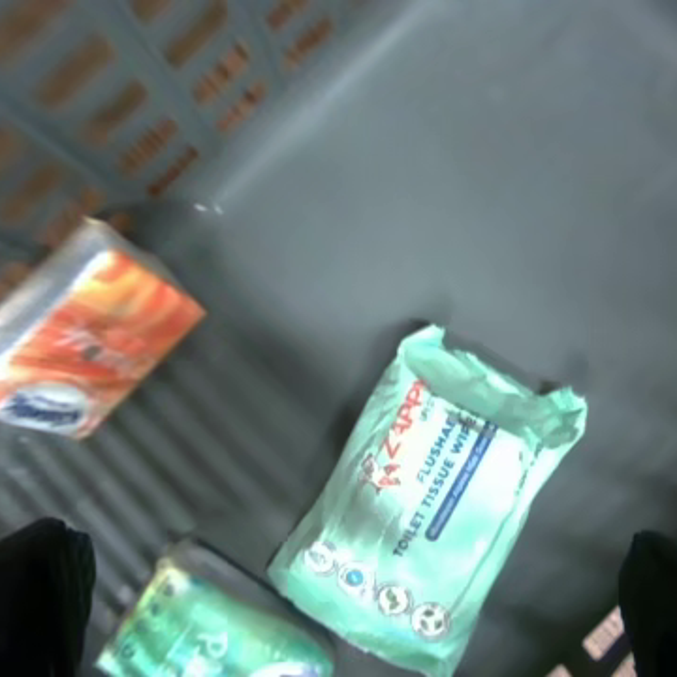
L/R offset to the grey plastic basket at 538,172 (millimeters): 78 to the right
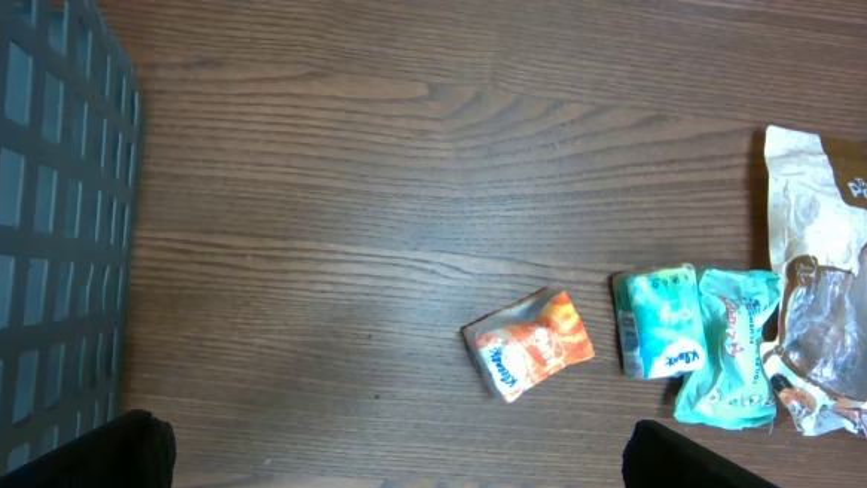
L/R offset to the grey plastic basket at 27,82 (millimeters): 132 to the left
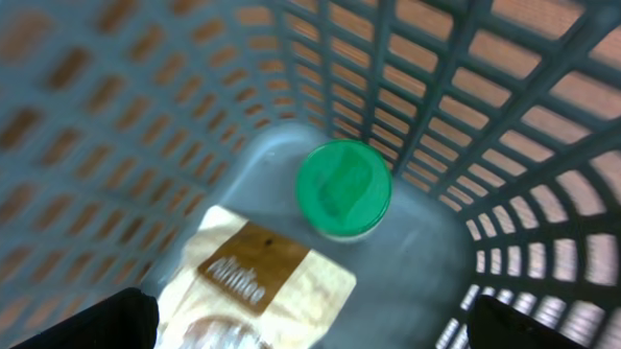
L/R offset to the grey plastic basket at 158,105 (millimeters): 95 to the left
